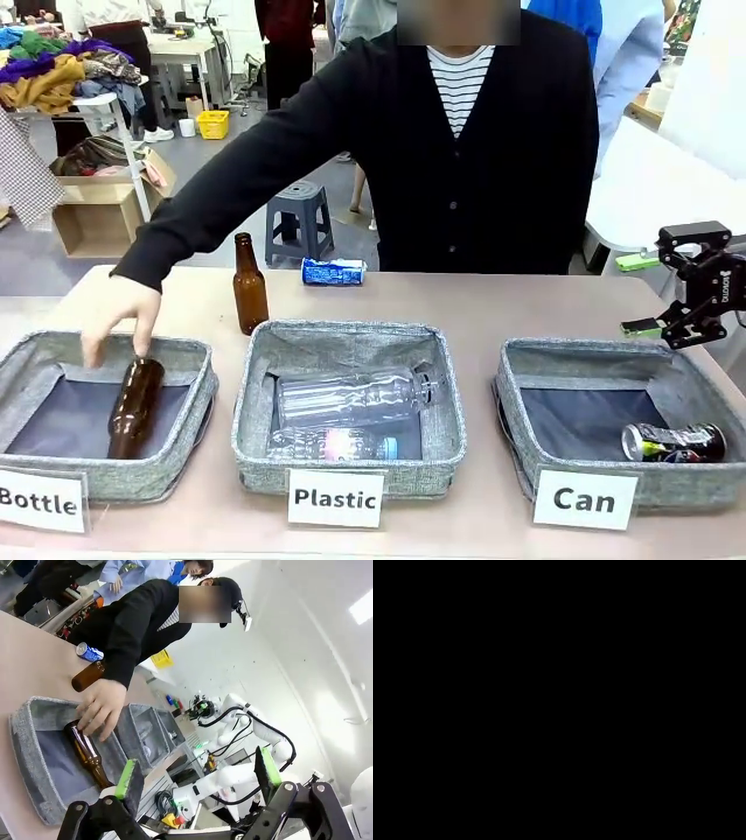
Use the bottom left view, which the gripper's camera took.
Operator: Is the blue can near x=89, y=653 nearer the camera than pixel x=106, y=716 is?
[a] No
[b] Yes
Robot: [a] No
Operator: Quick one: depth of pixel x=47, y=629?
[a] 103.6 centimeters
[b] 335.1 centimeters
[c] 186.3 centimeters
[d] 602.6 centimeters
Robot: [c] 186.3 centimeters
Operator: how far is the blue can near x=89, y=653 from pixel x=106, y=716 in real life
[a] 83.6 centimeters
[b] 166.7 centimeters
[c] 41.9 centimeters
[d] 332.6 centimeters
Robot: [c] 41.9 centimeters
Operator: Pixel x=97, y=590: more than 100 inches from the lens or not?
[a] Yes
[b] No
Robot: [b] No
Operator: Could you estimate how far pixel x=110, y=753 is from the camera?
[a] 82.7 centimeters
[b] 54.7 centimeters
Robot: [b] 54.7 centimeters
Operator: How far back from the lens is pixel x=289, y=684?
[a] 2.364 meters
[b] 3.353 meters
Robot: [b] 3.353 meters
